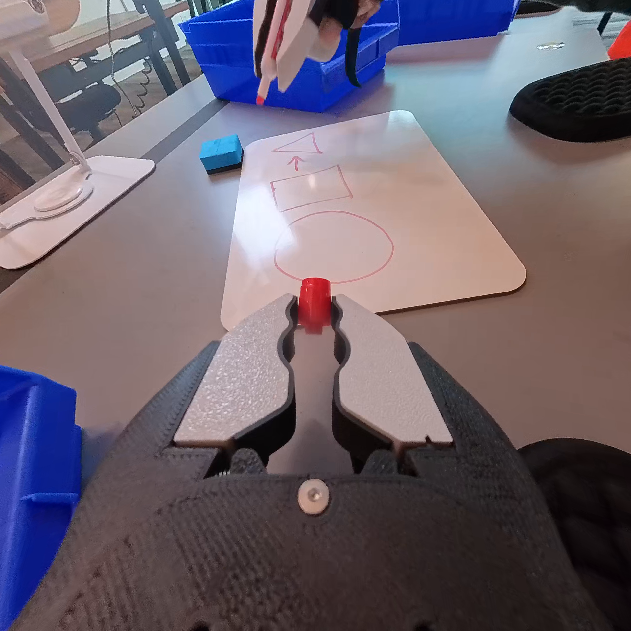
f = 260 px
- Work out whether the surface at (120, 144) or the surface at (454, 259) is the more distant one.
- The surface at (120, 144).
- Need to know how much deeper the surface at (547, 299) is than the surface at (235, 489). (in inches) No need to be exact.
- 5 inches.
- How far does the surface at (6, 51) sit from the surface at (235, 489) (inches)? No need to be exact.
- 18 inches.
- Which of the surface at (618, 124) and the surface at (114, 210) is at the front, depth-wise?
- The surface at (618, 124).
- What's the range from the camera to the surface at (6, 51) (inches)? No need to be exact.
- 10 inches.
- How far is the surface at (120, 144) located from the surface at (114, 210) (inches)? No need to be exact.
- 9 inches.
